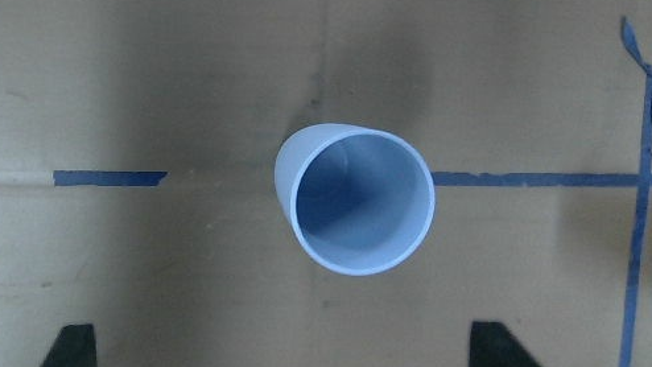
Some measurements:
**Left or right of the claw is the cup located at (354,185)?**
It's right for the cup located at (354,185).

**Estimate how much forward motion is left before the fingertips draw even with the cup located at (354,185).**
Looks like 259 millimetres.

